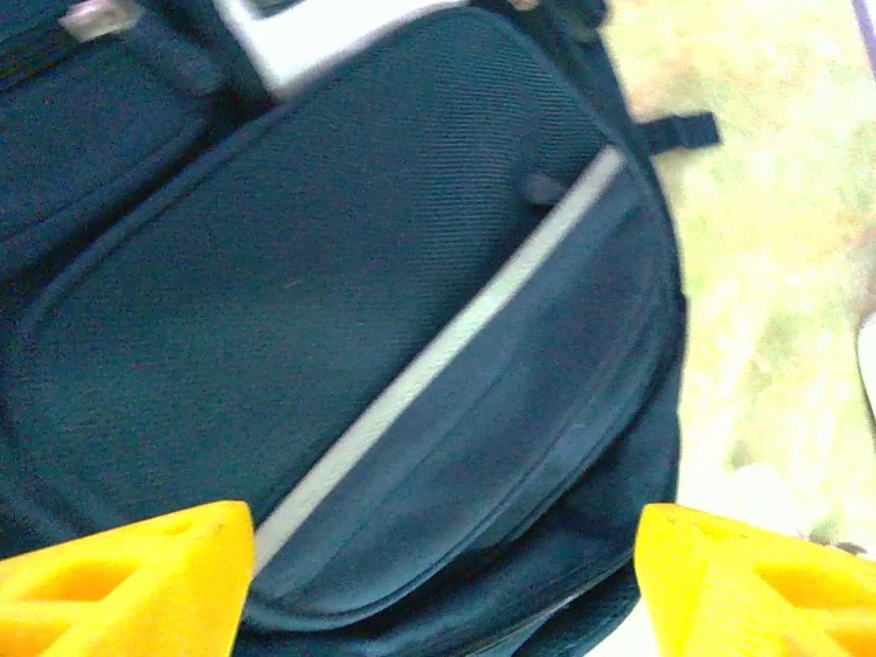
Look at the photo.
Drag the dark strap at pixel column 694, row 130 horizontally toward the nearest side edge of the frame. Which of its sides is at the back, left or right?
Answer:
left
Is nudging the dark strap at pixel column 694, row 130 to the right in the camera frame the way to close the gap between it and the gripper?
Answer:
no
